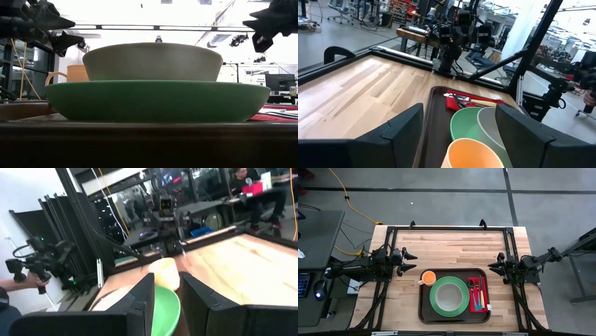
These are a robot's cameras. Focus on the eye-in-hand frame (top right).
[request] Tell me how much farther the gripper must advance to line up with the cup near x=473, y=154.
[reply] 9.8 cm
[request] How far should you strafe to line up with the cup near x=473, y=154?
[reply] 3.1 cm right
